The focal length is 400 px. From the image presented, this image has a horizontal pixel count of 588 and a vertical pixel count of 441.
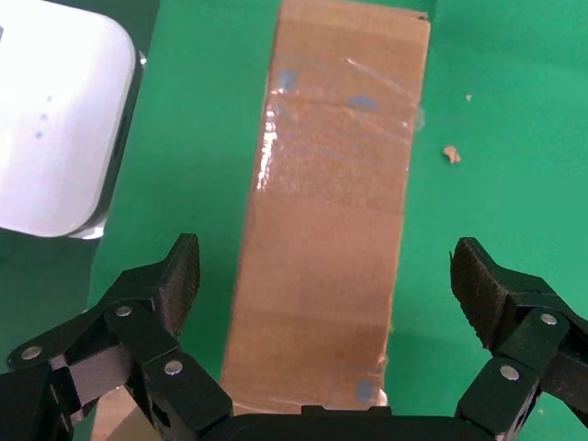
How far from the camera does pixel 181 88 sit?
42.7 cm

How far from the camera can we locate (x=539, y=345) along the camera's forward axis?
90 millimetres

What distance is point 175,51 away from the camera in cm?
43.4

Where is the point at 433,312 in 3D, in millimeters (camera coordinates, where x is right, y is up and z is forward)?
(134, -89, 380)

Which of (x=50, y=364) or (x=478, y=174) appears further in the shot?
(x=478, y=174)

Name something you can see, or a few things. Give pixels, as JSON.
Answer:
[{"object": "cardboard box", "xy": [330, 202]}]

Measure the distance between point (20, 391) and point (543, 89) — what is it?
19.02 inches

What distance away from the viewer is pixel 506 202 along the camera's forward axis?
1.291 ft

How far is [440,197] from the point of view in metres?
0.397

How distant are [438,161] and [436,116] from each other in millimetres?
48

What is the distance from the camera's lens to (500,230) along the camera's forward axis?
15.37 inches

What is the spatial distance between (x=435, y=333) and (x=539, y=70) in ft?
0.961

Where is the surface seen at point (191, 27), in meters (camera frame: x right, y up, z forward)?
(-0.110, 0.209, 0.435)

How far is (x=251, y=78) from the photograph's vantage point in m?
0.422

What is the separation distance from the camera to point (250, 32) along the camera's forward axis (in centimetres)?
42.9

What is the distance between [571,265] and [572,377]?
0.353 m

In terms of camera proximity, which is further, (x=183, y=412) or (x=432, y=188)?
(x=432, y=188)
